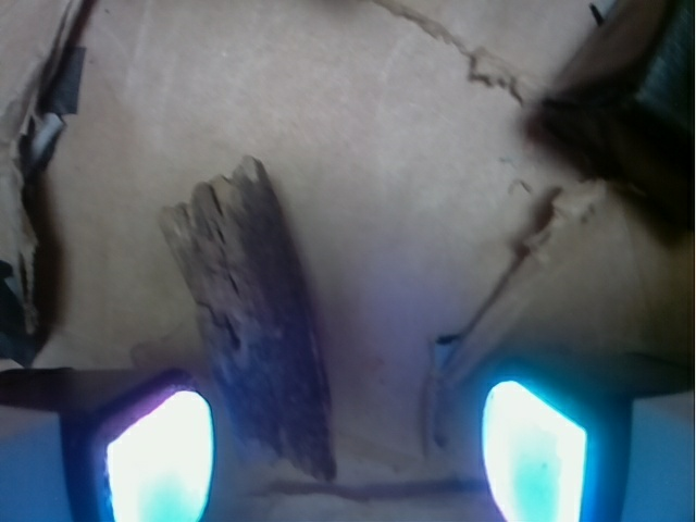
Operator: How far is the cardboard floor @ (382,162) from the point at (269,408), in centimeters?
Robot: 5.5 centimeters
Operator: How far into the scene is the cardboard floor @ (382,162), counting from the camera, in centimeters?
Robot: 7.5 centimeters
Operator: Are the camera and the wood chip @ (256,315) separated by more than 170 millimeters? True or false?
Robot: False
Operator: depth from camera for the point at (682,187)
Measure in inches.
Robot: 2.2 inches
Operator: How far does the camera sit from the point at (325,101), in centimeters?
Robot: 7.2 centimeters
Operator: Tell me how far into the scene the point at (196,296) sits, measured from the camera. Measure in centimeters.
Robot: 6.8 centimeters
